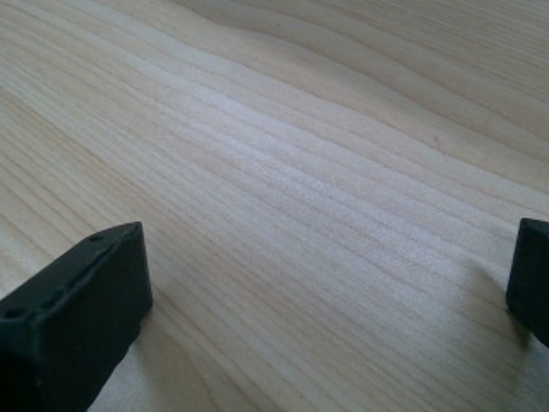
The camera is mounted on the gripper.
Is point (168, 218) more distant from the camera than 200 mm? True or false?
False.
Need depth of point (422, 150) from the camera. Reply in plain English.
That's 116 mm.
What's the distance between point (275, 308) and point (422, 150)? Reply in plain English.
Around 67 mm, point to point.
i need the depth for point (9, 117)
Reply in plain English.
It's about 127 mm away.
